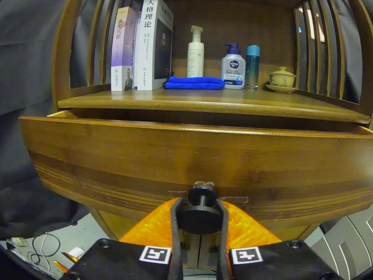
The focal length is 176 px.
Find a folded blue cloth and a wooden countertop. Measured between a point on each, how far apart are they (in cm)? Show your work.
Folded blue cloth: pixel (194, 83), depth: about 37.3 cm
Wooden countertop: pixel (220, 101), depth: about 22.3 cm
Gap across the image: about 8.8 cm
Depth gap = 37.3 - 22.3 = 15.0 cm
Straight-line distance = sqrt(gap across the image^2 + depth gap^2) = sqrt(8.8^2 + 15.0^2) = 17.4 cm
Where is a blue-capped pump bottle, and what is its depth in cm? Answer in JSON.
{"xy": [233, 66], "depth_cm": 39.6}
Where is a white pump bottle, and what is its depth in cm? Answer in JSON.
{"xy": [195, 52], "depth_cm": 40.0}
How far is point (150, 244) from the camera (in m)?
0.075
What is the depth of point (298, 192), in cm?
15.3
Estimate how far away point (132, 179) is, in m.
0.167
